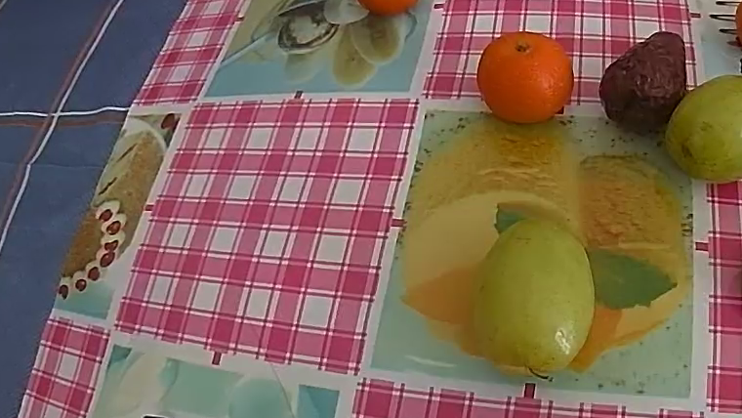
[request] Going by the picture, should the green fruit at pixel column 532, row 310 be shifted right or left to make it less off-centre?
a: left
b: right
[reply] a: left
[request] From the viewpoint of someone looking out from the camera, is the tangerine at pixel column 521, row 71 on their right or left?
a: right
b: left
[reply] a: right
